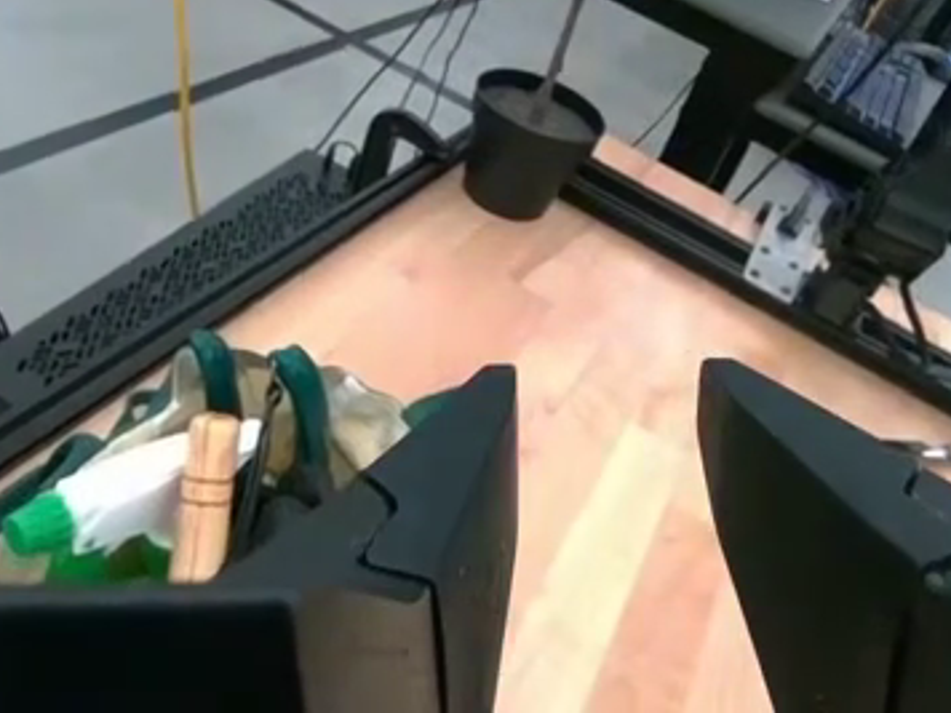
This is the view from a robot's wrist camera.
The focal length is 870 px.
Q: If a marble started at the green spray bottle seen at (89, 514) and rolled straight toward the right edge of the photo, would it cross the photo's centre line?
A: yes
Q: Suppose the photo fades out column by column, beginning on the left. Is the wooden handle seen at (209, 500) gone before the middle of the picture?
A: yes
